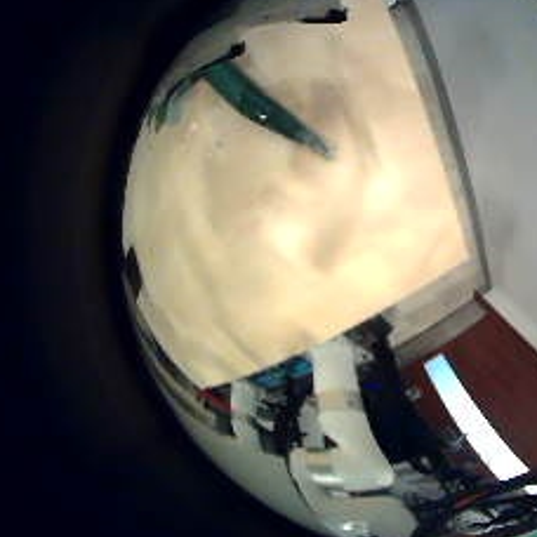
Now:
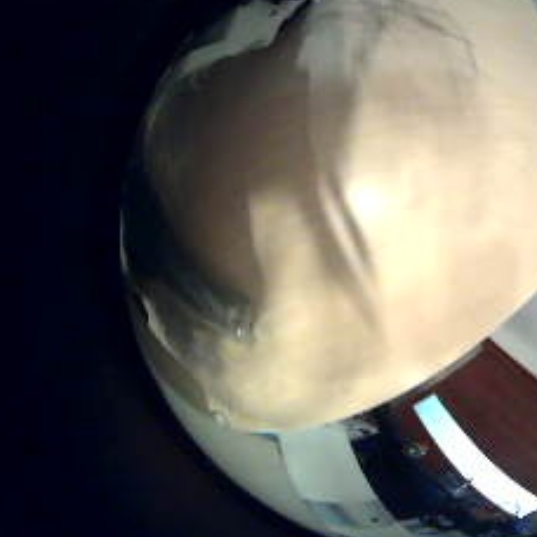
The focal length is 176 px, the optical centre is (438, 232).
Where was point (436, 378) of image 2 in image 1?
[442, 336]
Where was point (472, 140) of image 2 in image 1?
[370, 228]
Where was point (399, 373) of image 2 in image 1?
[366, 305]
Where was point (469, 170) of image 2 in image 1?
[372, 237]
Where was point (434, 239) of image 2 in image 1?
[365, 259]
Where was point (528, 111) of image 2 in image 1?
[400, 200]
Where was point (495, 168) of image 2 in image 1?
[384, 232]
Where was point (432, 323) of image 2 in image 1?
[374, 285]
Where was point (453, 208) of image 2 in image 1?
[369, 249]
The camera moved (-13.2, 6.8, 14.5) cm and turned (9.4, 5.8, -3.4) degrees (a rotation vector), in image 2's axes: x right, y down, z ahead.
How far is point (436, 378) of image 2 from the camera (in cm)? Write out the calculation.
Match in image 1: (442, 336)
Lens distortion: too large to triangulate
Estimated depth ≈ 111.3 cm
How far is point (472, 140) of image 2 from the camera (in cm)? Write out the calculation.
Match in image 1: (370, 228)
Lens distortion: too large to triangulate
Estimated depth ≈ 7.5 cm
